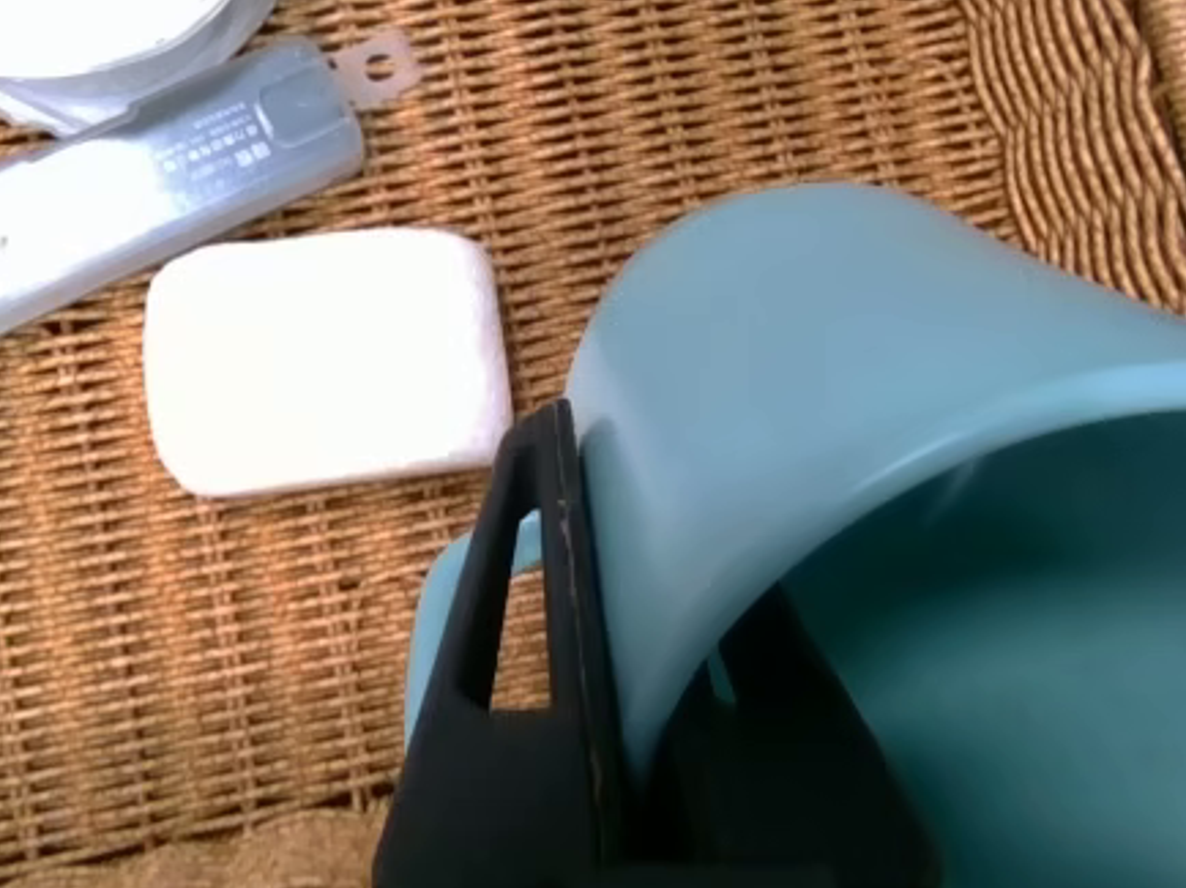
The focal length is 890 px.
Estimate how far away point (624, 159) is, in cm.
24.7
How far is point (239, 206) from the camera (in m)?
0.221
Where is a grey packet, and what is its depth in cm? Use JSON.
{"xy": [99, 200], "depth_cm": 21.7}
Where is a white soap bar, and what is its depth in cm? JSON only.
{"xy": [326, 359], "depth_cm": 20.6}
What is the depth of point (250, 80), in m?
0.224
